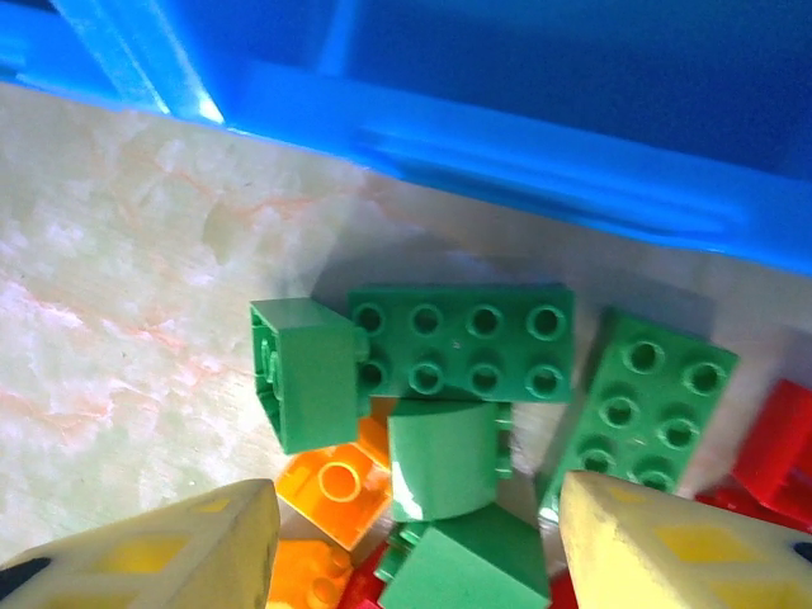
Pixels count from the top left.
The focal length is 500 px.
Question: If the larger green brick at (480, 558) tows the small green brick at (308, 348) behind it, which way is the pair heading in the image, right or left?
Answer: right

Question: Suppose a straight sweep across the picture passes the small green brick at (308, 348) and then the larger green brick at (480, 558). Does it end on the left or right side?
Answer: right

